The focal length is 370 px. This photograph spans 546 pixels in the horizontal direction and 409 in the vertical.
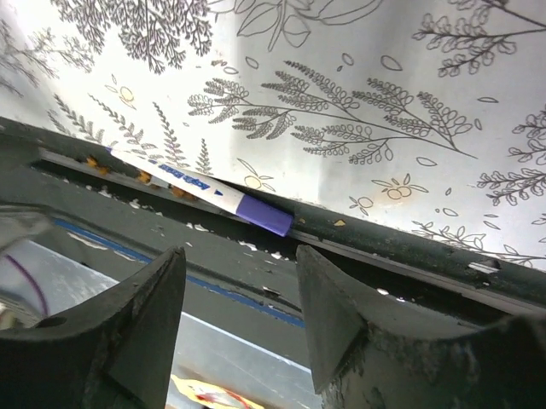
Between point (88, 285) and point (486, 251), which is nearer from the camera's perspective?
point (486, 251)

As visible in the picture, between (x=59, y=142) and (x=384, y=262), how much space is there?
0.230 meters

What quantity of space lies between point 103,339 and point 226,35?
0.109 m

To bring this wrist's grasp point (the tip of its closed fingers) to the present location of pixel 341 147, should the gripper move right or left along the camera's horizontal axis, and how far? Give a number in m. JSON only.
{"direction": "right", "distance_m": 0.039}

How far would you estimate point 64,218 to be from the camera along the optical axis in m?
0.298

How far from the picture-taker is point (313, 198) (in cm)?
16.5

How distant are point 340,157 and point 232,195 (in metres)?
0.078

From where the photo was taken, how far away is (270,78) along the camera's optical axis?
0.135 m

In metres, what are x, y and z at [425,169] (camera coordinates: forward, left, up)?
(0.134, -0.053, 0.012)

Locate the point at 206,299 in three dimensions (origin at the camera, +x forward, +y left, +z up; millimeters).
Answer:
(272, 50, -71)

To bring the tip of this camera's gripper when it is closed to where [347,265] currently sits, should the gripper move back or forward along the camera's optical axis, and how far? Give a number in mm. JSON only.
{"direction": "forward", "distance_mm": 48}

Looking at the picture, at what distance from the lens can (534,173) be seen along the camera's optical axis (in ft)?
0.393

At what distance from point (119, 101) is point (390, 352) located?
168mm

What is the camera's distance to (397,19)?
4.19 inches

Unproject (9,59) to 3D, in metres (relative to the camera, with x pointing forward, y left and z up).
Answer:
(0.190, 0.144, 0.080)

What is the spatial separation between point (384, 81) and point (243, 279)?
0.510 feet

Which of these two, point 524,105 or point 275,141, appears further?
point 275,141

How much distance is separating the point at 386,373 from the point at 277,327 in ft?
0.670

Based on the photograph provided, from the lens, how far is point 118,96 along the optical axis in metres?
0.174

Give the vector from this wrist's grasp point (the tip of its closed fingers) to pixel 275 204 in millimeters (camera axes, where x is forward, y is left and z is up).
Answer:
(53, -14, 20)

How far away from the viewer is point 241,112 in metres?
0.150

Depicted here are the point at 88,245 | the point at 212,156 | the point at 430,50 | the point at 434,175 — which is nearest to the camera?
the point at 430,50

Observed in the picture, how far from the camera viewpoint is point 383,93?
0.122 meters

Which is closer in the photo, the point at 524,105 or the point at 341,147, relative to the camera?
the point at 524,105

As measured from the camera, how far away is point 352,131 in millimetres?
136

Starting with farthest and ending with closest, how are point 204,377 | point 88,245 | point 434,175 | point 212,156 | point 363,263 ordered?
point 204,377, point 88,245, point 363,263, point 212,156, point 434,175

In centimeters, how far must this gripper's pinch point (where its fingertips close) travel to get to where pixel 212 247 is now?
8.2
